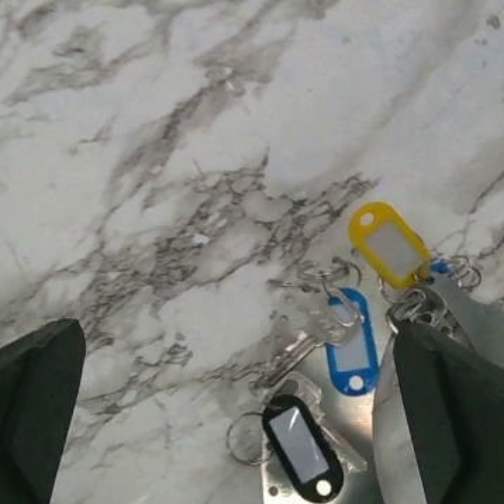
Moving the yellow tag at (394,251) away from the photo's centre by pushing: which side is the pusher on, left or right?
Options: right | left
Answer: left
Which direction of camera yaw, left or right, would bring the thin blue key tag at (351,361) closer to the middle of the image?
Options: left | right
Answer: right
